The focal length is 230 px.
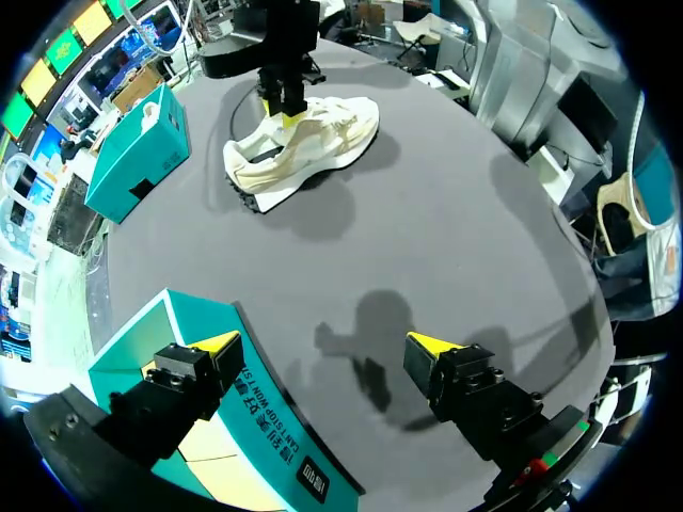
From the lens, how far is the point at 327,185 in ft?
1.158

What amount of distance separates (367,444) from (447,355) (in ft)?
0.902

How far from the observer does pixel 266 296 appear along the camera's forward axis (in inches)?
12.17

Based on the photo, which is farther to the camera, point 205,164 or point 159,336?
point 205,164

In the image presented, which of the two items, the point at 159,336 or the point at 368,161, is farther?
the point at 368,161

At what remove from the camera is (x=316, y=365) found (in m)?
0.274

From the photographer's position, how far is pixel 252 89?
1.626 ft

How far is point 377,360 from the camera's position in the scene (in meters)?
0.267

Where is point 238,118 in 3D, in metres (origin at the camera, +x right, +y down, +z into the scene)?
(-0.237, -0.338, 0.449)

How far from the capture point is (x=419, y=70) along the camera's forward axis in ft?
2.576

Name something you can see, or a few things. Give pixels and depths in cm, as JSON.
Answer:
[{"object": "shoe", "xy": [304, 144], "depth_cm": 29.0}]

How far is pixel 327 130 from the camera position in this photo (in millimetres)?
294

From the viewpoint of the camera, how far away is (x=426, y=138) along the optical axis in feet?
1.194

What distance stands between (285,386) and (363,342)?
4.89 inches

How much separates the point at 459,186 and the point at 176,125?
2.204 feet

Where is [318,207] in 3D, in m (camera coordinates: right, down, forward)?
(-0.024, -0.074, 0.342)

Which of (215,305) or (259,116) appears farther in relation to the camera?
(259,116)

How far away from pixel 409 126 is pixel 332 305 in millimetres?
365
